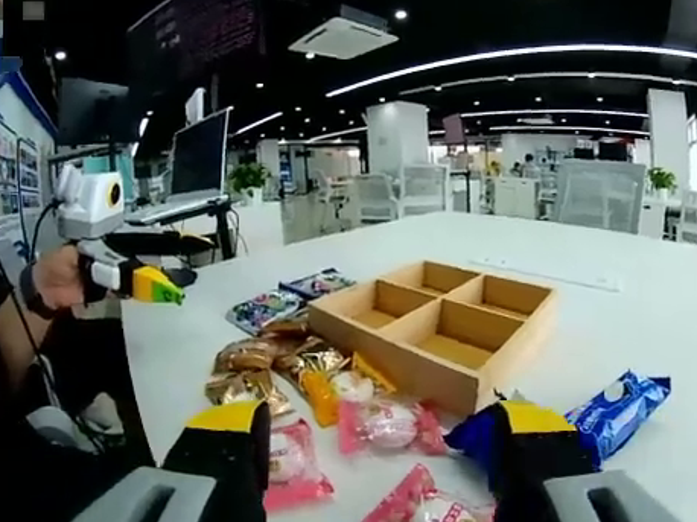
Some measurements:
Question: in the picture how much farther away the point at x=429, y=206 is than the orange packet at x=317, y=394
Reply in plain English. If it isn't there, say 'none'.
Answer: Roughly 2.606 metres.

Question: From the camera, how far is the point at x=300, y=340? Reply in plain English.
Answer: About 0.327 metres.

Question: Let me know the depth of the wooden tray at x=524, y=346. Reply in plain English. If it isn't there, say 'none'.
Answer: Roughly 0.253 metres from the viewpoint.

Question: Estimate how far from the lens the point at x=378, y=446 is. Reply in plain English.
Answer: It's about 0.197 metres away.

